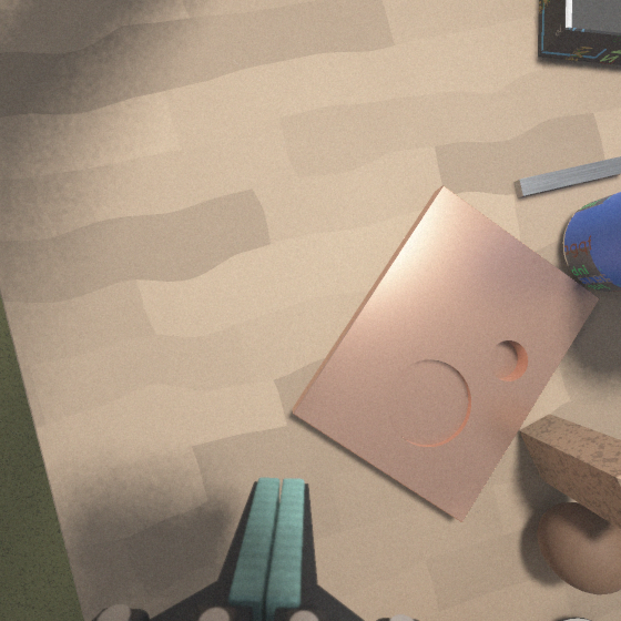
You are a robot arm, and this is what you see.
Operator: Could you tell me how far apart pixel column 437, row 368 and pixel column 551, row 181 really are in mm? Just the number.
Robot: 125
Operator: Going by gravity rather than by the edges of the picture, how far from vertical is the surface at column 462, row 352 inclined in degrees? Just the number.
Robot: 90
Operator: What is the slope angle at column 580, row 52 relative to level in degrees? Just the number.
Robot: 90
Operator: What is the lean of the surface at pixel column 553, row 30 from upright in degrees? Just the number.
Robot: 0
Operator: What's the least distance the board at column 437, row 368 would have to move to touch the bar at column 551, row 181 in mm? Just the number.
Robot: 25
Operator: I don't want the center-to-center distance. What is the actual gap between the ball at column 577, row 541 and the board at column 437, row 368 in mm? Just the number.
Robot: 36
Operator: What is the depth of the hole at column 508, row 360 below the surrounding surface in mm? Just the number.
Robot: 9
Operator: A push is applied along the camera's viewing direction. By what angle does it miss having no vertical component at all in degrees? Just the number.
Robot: 85
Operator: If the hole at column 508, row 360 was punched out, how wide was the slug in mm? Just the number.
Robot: 22
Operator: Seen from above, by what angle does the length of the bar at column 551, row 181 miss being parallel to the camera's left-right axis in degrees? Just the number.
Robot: 14
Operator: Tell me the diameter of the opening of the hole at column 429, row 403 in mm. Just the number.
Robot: 46
